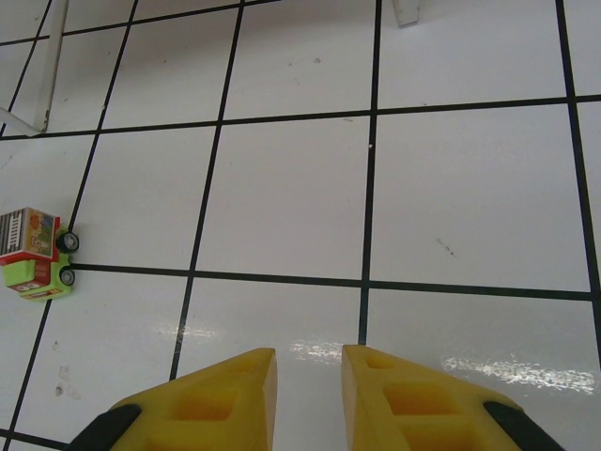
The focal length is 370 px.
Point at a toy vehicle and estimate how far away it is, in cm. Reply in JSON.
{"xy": [36, 244], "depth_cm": 21.5}
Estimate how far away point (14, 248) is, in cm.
20.9
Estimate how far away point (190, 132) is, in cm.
24.8
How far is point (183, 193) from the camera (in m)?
0.234
